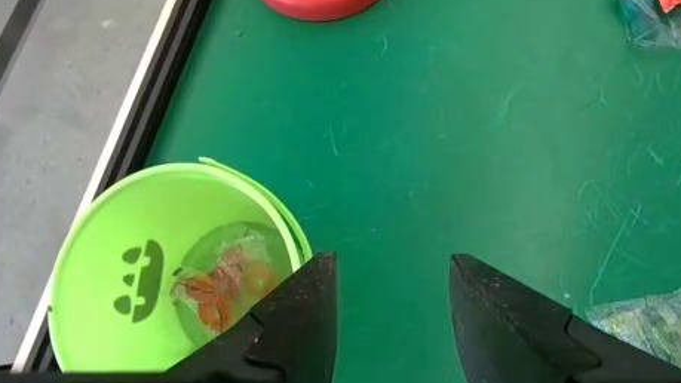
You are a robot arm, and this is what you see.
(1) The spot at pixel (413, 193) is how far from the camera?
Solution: 372 millimetres.
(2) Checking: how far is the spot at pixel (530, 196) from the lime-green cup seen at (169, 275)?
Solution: 280 millimetres.
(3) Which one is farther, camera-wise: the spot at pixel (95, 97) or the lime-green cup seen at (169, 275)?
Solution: The spot at pixel (95, 97).
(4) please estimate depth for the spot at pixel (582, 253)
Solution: 346 millimetres.
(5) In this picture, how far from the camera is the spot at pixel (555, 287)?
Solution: 345 millimetres.
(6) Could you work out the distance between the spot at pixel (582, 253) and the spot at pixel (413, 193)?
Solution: 131 millimetres.
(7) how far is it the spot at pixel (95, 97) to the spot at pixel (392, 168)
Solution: 1268 millimetres.
